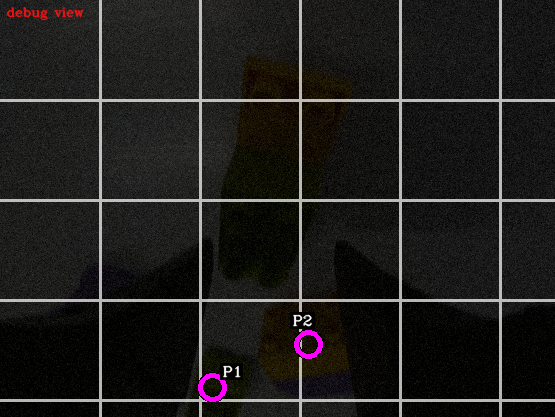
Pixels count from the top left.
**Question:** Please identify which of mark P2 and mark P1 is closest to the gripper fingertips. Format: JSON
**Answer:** {"answer": "mark P2"}

